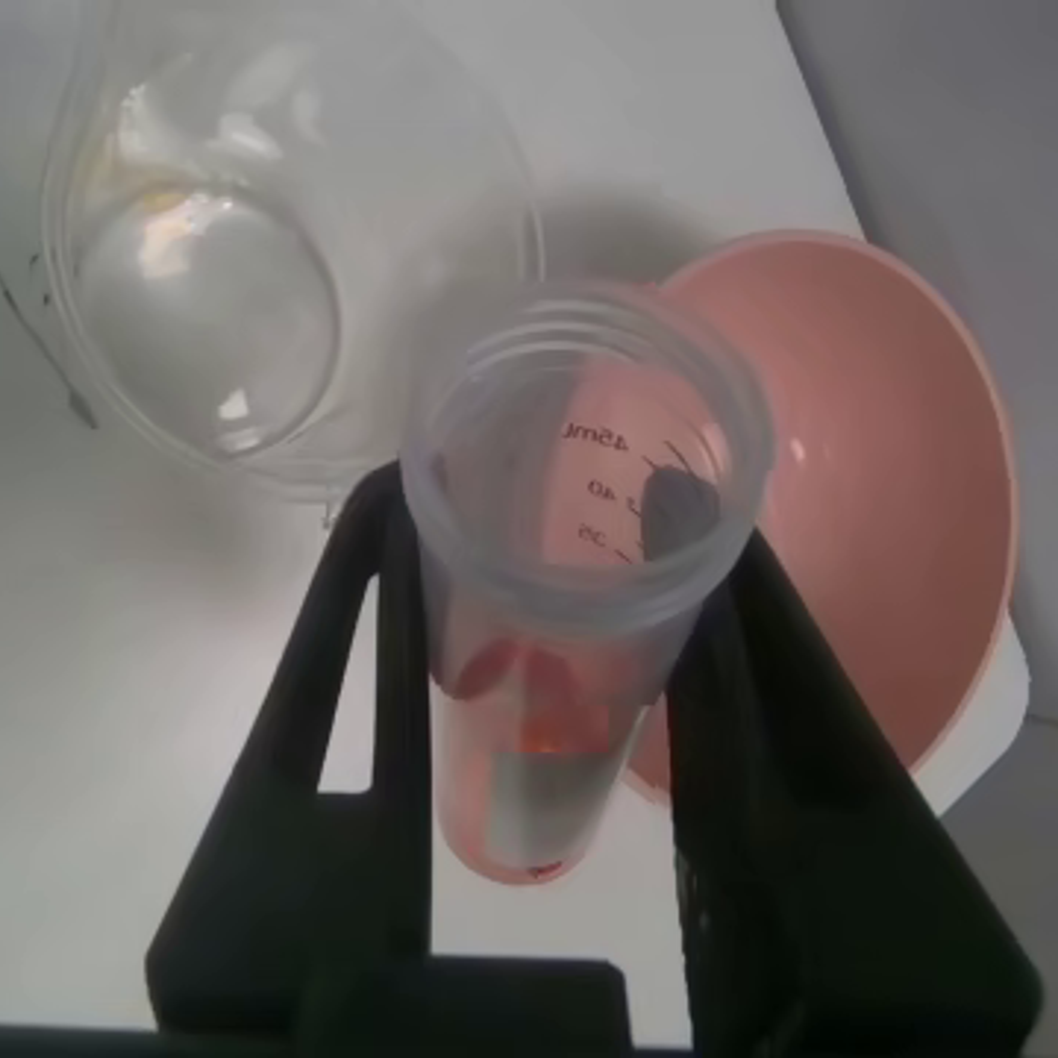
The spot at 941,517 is 5.8 cm above the table.
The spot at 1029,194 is 6.0 cm above the table.
